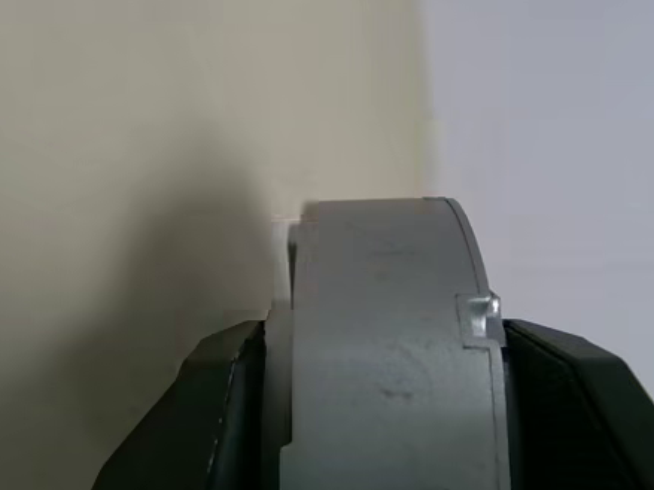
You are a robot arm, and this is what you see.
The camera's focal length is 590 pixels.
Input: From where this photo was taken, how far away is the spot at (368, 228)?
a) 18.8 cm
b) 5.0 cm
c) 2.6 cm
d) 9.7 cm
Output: d)
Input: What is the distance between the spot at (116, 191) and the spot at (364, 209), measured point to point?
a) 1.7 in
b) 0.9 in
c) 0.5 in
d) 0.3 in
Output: a)
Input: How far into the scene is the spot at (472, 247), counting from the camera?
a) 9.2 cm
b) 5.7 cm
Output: a)
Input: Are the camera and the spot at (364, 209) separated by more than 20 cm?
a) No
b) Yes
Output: a)
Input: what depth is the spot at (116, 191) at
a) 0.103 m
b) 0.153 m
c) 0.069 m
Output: a)
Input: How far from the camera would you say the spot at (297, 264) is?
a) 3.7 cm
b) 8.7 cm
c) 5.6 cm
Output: b)
